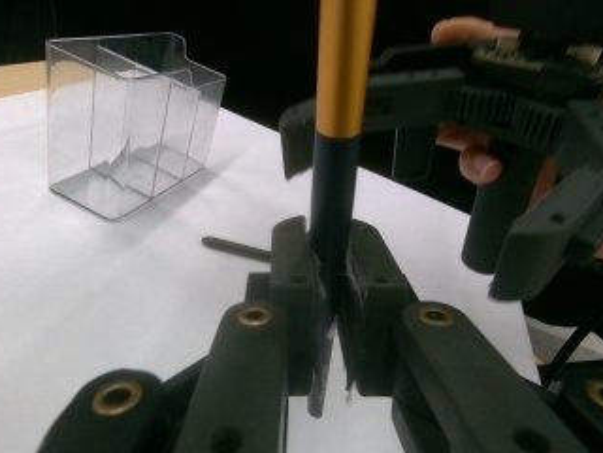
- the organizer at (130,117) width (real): 12.4 cm
